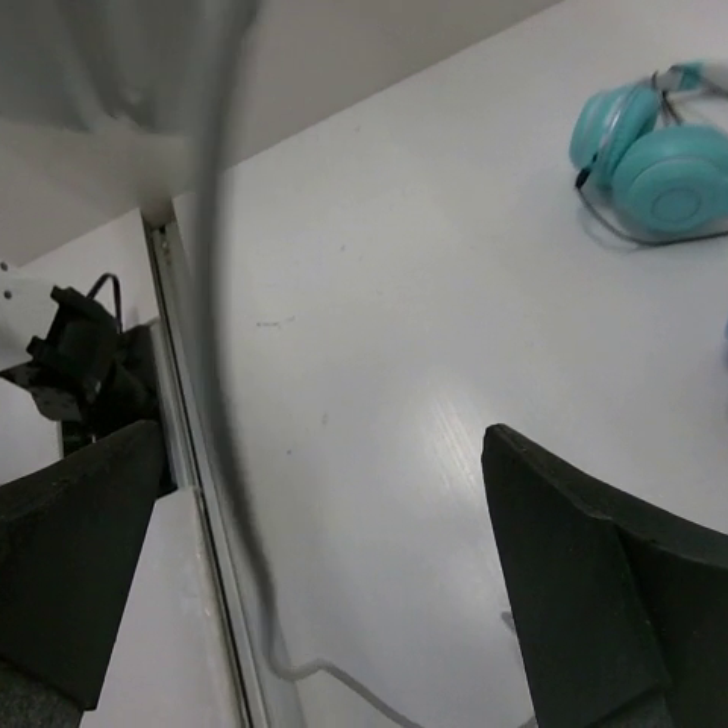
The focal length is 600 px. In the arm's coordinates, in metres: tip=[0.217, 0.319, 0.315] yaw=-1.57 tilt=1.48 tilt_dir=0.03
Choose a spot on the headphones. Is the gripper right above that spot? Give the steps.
Headphones: at (671, 178)
Going straight down, the gripper lands at: (468, 639)
Error right in the picture ≈ 0.195 m
Error up in the picture ≈ 0.297 m
Picture right, in the arm's axes = (cos(yaw), sin(yaw)) = (cos(-1.57), sin(-1.57)) = (0.001, -1.000)
Picture up, in the arm's axes = (-sin(yaw), cos(yaw)) = (1.000, 0.001)
Move = error right × picture right + error up × picture up = 0.195 × (0.001, -1.000) + 0.297 × (1.000, 0.001) = (0.297, -0.195) m
Target = tip + move = (0.217, 0.319) + (0.297, -0.195) = (0.514, 0.124) m
Distance to move = √(0.297² + (-0.195)²) = 0.355 m
Lined up (within 0.02 m)? 0.355 ≥ 0.02, so no
